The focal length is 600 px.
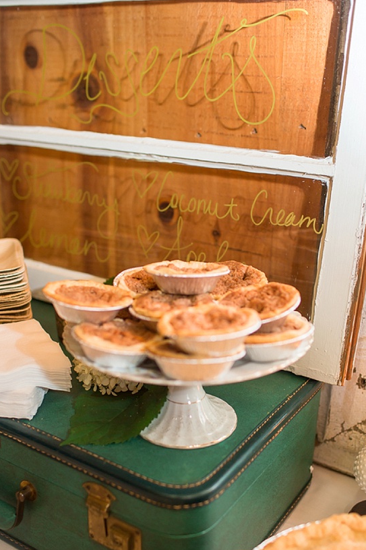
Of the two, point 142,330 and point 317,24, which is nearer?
point 142,330

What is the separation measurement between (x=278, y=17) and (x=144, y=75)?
1.13 feet

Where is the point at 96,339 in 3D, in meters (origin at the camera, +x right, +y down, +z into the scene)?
(-0.12, 0.09, 0.85)

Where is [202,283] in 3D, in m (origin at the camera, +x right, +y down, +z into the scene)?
(0.03, 0.01, 0.94)

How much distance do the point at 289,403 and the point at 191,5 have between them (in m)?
0.85

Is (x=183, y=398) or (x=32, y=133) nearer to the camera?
(x=183, y=398)

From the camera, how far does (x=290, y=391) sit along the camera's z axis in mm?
1204

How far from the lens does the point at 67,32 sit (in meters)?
1.48

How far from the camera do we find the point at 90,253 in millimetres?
1564

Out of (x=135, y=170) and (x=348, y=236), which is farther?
(x=135, y=170)

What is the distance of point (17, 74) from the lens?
1.60 m

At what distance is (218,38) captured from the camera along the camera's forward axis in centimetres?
125

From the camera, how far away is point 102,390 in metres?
1.14

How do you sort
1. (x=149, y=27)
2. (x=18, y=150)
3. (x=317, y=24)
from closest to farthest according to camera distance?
(x=317, y=24) → (x=149, y=27) → (x=18, y=150)

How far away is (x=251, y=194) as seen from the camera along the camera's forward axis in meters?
1.27

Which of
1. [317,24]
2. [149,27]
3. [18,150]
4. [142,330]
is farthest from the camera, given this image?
[18,150]

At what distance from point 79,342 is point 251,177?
58 centimetres

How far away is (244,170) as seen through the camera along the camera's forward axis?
1.26 metres

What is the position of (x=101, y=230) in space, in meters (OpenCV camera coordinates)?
(-0.21, -0.11, 1.53)

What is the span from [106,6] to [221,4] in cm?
31

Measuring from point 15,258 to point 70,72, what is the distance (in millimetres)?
484

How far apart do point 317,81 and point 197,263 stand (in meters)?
0.43

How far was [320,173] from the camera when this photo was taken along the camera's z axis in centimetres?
116
